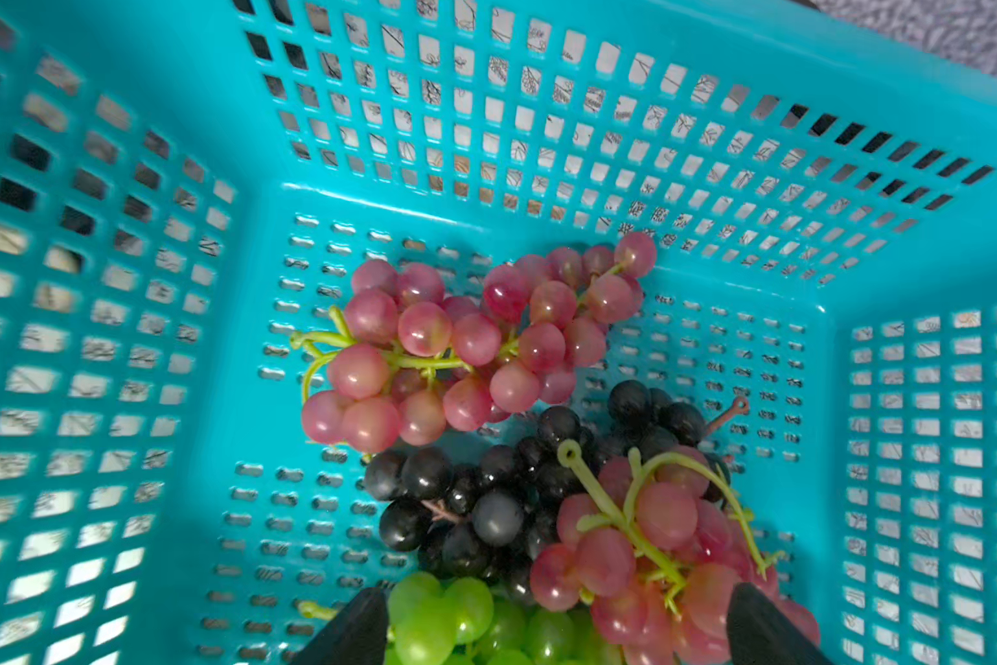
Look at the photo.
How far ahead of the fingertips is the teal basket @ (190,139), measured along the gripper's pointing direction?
11 centimeters

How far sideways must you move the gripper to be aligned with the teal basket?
13 centimeters to the left

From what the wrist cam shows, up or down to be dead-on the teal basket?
up

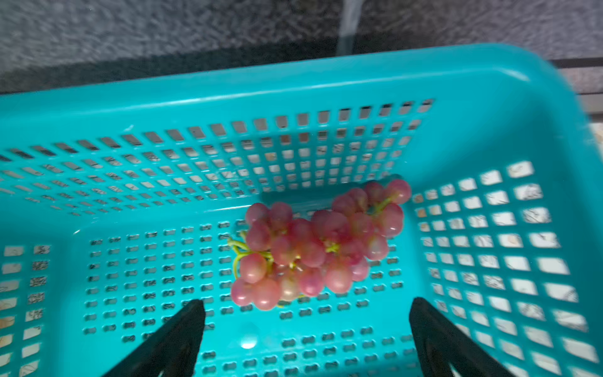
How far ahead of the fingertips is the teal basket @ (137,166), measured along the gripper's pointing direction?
7 centimeters

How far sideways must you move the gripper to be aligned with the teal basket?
11 centimeters to the left

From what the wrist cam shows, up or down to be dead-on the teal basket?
up

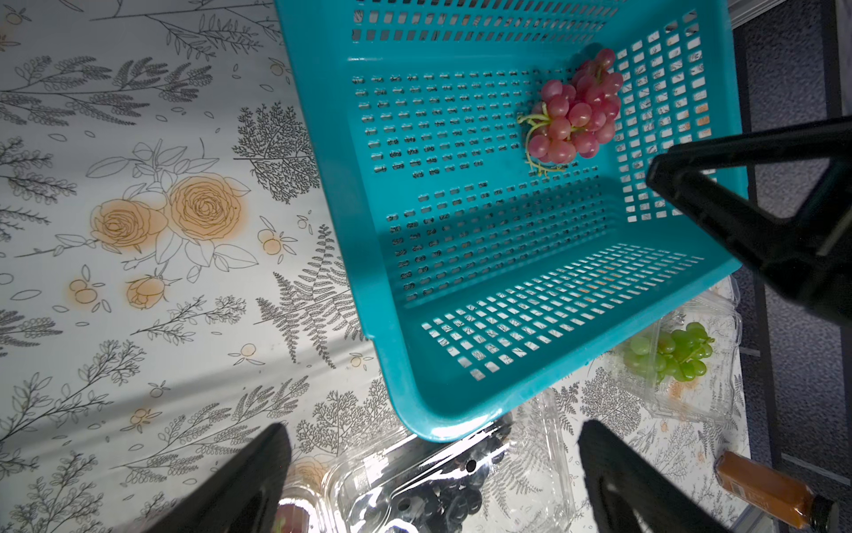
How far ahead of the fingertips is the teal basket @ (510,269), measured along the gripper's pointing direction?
19 centimeters

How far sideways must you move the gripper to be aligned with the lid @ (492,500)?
6 centimeters to the right

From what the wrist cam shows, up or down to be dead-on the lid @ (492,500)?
down

